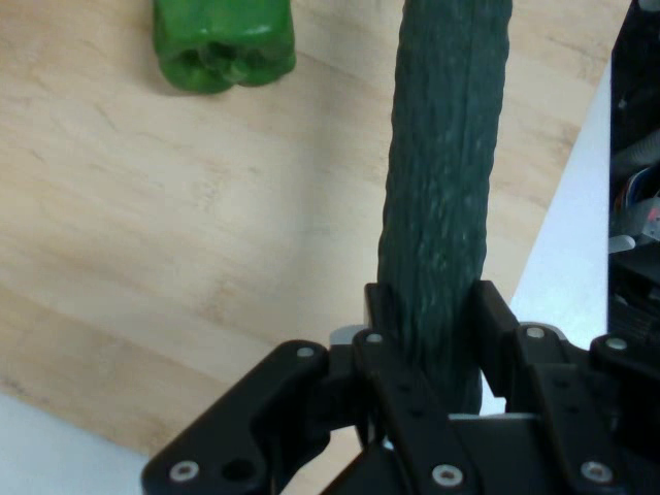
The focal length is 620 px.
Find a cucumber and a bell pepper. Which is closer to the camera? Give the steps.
Cucumber: at (442, 187), depth ~ 18.9 cm
Bell pepper: at (222, 43), depth ~ 26.8 cm
Comparison: 18.9 < 26.8
Closer: cucumber
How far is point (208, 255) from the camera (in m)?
0.31
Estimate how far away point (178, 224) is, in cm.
31.2
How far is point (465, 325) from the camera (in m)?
0.19
